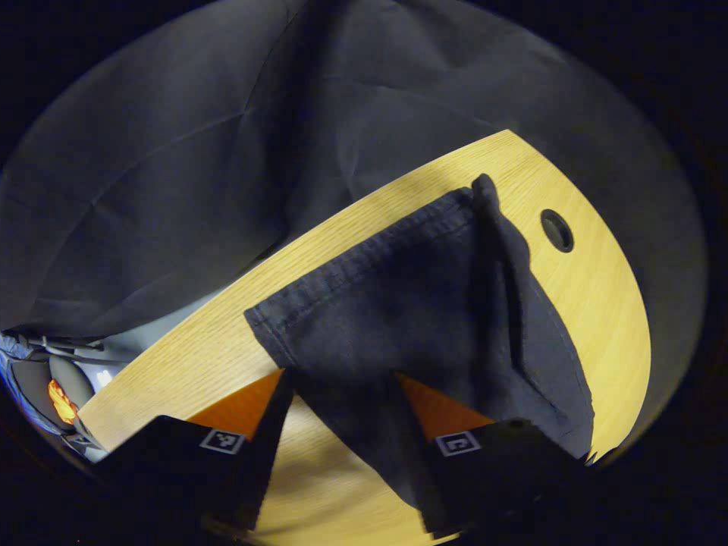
What's the spatial distance between the spot at (224,153) and the wooden table located at (196,356)? Give it in cm.
About 39.0cm.
If I drew a straight line from the spot at (472,282) to the spot at (316,303), how long would it be? Give it in cm.
About 11.3cm.
Which is the more distant of the spot at (224,153) and the spot at (415,199)?
The spot at (224,153).
The spot at (415,199) is how far from the spot at (230,164)? Give it in cm.
About 38.2cm.
The wooden table located at (196,356) closer than 9cm to the lens? Yes or no?
No.
